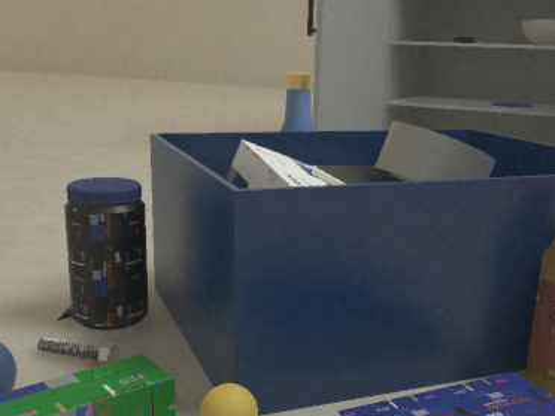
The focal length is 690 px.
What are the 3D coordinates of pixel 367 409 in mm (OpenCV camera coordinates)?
(60, 134, 449)

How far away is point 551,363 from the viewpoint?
20.98 inches

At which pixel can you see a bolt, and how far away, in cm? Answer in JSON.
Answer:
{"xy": [81, 351], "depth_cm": 57.7}

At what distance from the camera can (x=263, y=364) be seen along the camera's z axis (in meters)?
0.49

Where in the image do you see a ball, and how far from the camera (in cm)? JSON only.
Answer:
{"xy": [229, 413], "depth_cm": 44.6}

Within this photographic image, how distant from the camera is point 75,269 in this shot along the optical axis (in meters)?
0.64

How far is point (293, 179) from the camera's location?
59.8cm

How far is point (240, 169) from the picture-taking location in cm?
67.0

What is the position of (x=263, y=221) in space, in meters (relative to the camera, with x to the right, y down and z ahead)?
(-0.009, 0.009, 0.467)

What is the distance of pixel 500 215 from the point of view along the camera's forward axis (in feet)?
1.76

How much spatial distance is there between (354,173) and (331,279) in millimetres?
223

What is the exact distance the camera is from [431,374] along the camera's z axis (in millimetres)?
549

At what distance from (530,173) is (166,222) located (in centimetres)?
40.0

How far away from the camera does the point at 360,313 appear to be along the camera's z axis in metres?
0.51
